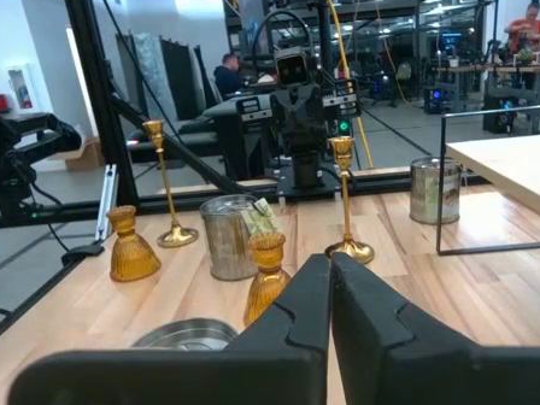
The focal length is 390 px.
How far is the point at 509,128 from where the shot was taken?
4.774 meters

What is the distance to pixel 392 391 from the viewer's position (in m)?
0.057

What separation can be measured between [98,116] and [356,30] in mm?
5796

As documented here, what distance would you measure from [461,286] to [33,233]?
3.632 metres

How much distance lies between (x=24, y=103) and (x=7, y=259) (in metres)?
2.840

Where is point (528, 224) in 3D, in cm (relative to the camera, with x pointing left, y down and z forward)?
(-37.9, 3.3, 54.6)

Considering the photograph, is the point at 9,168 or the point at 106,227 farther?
the point at 9,168

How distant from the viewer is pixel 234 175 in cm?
128.3

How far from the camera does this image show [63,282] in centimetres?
56.1

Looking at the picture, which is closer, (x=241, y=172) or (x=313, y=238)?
(x=313, y=238)

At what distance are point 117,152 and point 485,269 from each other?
0.649 metres

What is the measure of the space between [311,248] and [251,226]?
0.395ft

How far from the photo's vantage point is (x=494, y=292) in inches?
15.98

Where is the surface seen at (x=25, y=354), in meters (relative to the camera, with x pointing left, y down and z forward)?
(0.249, 0.156, 0.413)

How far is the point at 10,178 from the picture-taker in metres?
0.789

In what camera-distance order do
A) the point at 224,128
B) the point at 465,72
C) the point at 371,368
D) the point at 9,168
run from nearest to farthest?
the point at 371,368 < the point at 9,168 < the point at 224,128 < the point at 465,72

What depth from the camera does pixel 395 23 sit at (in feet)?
18.143

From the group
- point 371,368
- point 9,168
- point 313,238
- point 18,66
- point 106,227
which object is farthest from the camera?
point 18,66

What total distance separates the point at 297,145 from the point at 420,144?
14.677 feet

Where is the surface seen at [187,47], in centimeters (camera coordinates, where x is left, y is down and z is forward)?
(113.2, -214.6, 548.0)

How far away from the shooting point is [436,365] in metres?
0.044

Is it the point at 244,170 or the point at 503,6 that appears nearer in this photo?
the point at 244,170

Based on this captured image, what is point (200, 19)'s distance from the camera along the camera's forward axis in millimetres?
5347
